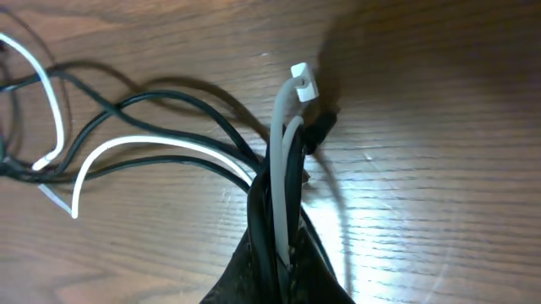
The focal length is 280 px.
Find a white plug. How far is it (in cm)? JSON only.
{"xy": [301, 71], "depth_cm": 13.0}
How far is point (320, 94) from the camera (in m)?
0.13
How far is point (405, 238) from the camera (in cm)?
14.1
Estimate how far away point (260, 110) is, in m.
0.14
